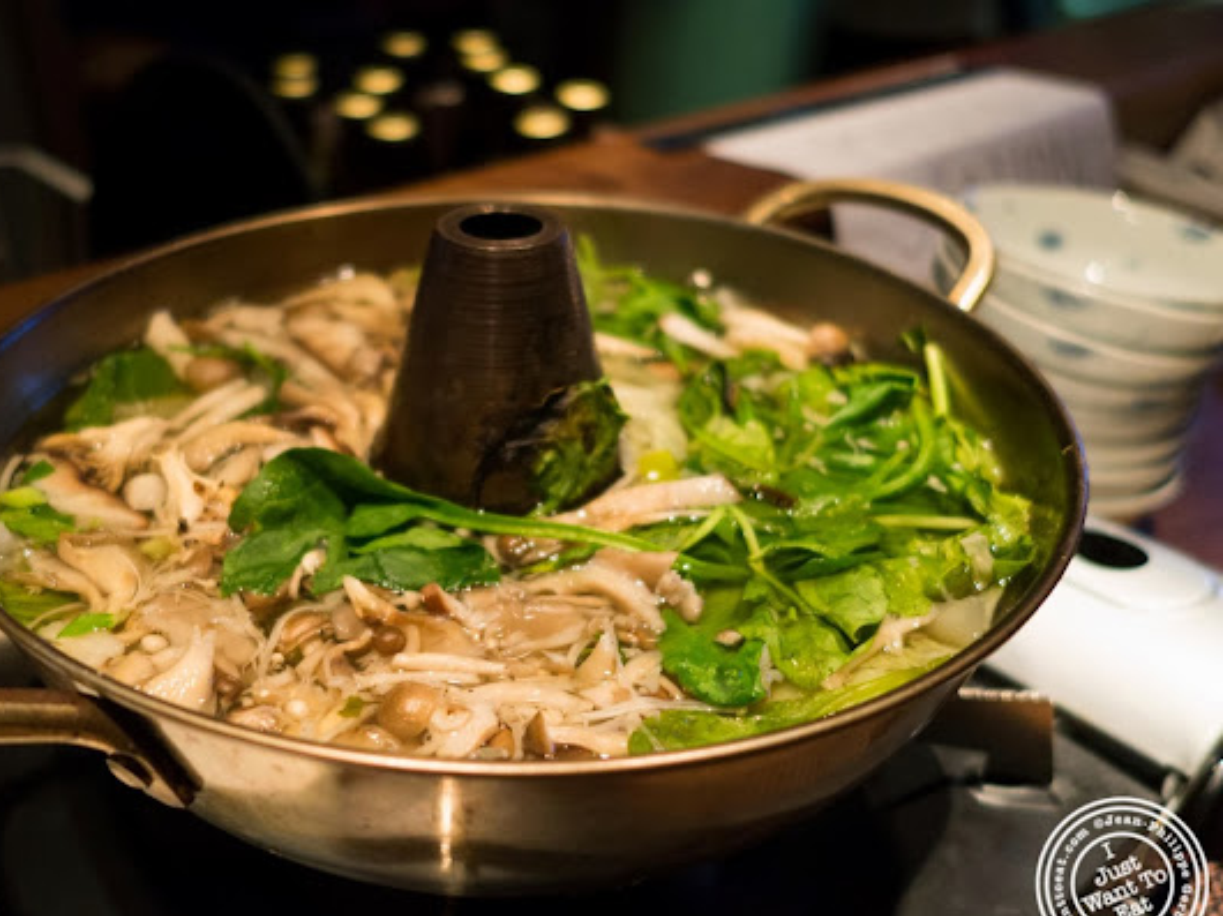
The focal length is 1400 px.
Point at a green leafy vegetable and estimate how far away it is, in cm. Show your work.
Position in the image: (356, 527)
Edges: (231, 517), (651, 545)
Size in the image = √((651 − 231)² + (545 − 517)²) = 421 px
True size ≈ 11.2 cm
Depth = focal length × true size ÷ size in the image = 1400 × 11.2 ÷ 421 = 37.2 cm
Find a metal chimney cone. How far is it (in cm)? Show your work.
Position in the image: (485, 351)
Edges: (439, 494), (531, 206)
Size in the image = √((531 − 439)² + (494 − 206)²) = 302 px
True size ≈ 8.3 cm
Depth = focal length × true size ÷ size in the image = 1400 × 8.3 ÷ 302 = 38.5 cm
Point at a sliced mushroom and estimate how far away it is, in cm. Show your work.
Position in the image: (107, 448)
Edges: (40, 448), (160, 437)
Size in the image = √((160 − 40)² + (448 − 437)²) = 121 px
True size ≈ 3.6 cm
Depth = focal length × true size ÷ size in the image = 1400 × 3.6 ÷ 121 = 41.7 cm
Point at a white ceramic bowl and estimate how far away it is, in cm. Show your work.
Position in the image: (1088, 351)
Edges: (977, 317), (1198, 384)
Size in the image = √((1198 − 977)² + (384 − 317)²) = 231 px
True size ≈ 8.2 cm
Depth = focal length × true size ÷ size in the image = 1400 × 8.2 ÷ 231 = 49.7 cm
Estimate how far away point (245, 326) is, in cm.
47.5
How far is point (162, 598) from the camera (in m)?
0.366
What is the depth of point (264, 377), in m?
0.461
